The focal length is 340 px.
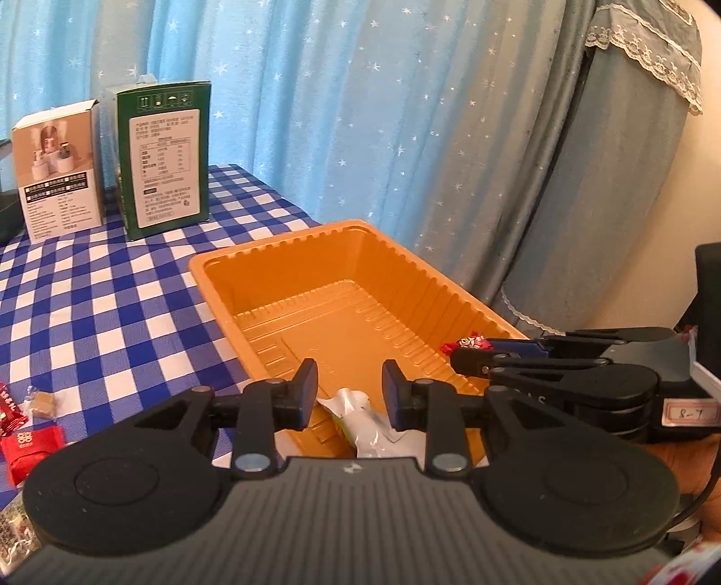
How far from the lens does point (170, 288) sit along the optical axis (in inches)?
12.81

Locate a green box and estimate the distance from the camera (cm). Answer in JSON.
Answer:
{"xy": [165, 158], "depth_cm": 35.6}

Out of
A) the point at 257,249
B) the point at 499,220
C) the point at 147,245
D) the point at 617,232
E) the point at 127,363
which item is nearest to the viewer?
the point at 127,363

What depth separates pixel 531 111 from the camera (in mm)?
840

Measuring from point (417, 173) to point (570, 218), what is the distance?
51.0cm

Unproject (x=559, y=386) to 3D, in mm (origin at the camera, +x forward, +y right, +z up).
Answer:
(114, 85, -42)

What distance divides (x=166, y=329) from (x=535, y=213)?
1.16 m

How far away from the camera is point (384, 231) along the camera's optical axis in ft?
3.35

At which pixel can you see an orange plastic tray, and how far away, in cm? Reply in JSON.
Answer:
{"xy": [216, 266], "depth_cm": 28.8}

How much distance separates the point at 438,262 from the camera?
1219 millimetres

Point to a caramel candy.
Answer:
(43, 401)

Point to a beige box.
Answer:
(59,176)

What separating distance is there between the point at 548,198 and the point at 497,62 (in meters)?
0.48

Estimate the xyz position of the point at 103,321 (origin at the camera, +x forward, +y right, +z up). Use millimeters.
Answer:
(267, -245, -37)

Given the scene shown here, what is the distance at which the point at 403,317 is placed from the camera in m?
0.35

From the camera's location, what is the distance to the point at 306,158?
0.78 metres

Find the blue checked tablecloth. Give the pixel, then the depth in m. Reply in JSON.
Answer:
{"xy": [113, 315], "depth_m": 0.277}

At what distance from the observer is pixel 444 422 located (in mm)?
76

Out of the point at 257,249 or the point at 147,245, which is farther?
the point at 147,245

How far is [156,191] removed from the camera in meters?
0.37

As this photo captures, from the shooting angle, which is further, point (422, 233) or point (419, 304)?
point (422, 233)

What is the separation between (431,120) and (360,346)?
2.566ft
